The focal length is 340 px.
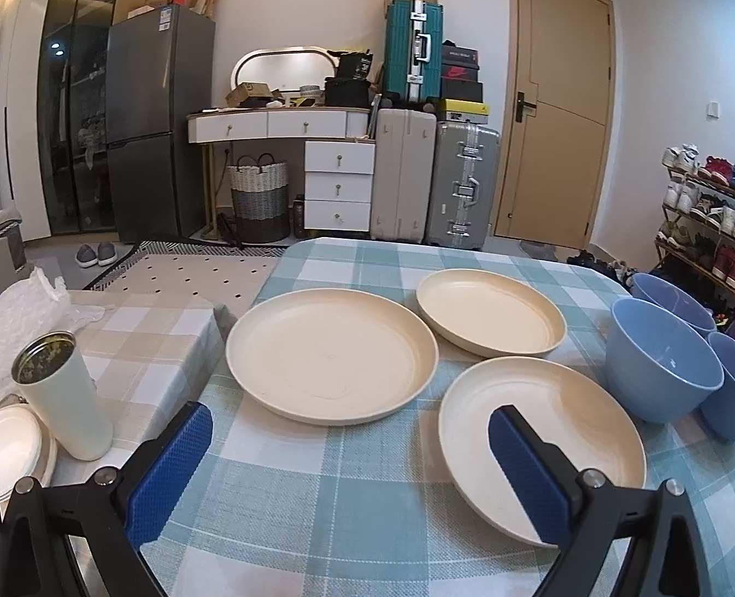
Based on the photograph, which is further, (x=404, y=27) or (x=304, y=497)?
(x=404, y=27)

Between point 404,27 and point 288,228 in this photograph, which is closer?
point 404,27

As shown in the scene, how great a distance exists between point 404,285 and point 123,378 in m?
0.495

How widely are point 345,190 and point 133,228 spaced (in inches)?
62.37

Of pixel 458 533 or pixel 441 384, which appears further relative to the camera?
pixel 441 384

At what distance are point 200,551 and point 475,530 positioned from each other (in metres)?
0.207

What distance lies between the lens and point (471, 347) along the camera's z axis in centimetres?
39.0

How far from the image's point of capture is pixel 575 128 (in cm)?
217.4

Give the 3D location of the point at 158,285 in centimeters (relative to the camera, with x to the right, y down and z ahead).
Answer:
(-112.5, -7.6, 156.0)

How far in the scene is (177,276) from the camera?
5.480 feet

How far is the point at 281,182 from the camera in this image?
2053 millimetres

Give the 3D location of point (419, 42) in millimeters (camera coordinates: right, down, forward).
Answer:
(333, -1521, 1550)

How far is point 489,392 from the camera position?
0.326 meters

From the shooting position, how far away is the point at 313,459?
259mm

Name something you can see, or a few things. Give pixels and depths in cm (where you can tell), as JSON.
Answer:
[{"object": "dark fridge", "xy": [157, 124], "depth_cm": 162.6}, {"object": "white tumbler", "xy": [65, 397]}, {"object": "woven basket", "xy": [258, 195], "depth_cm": 199.9}, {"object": "tan door", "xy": [550, 108], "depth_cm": 212.0}, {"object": "checked table", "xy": [271, 490], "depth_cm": 22.5}]

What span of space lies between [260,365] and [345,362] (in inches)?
3.77

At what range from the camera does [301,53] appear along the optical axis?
73.26 inches

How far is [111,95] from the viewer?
1.502 meters
